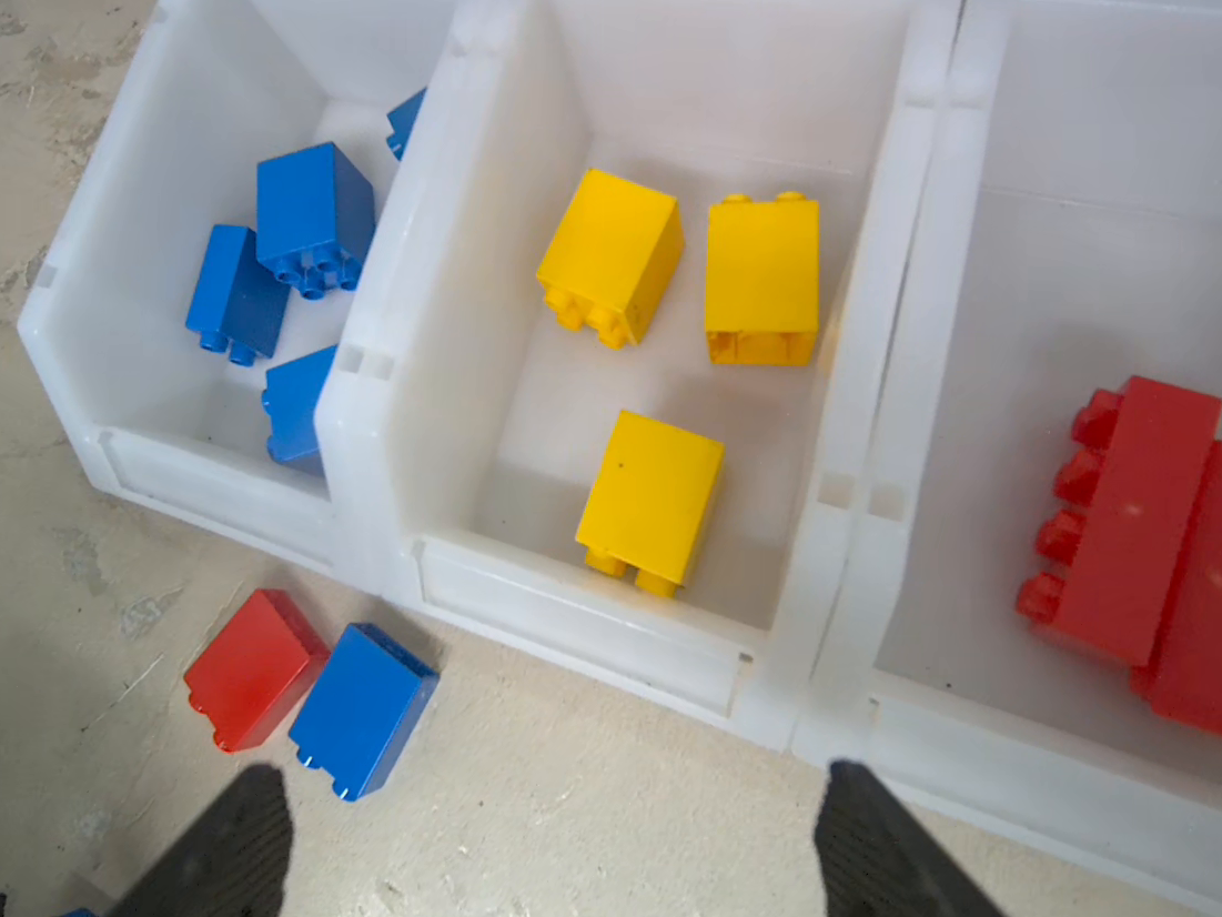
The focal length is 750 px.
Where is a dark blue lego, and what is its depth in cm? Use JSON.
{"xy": [236, 309], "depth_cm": 27.5}
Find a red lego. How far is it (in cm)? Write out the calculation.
Pixel: (251, 674)
Edge pixels: (214, 637), (293, 706)
Span in the image = √((293 − 214)² + (706 − 637)²) = 105 px
Physical span ≈ 3.6 cm
Distance = focal length × physical span ÷ span in the image = 750 × 3.6 ÷ 105 = 25.7 cm
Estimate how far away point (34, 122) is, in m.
0.373
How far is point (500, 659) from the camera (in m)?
0.247
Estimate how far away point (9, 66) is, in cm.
38.9
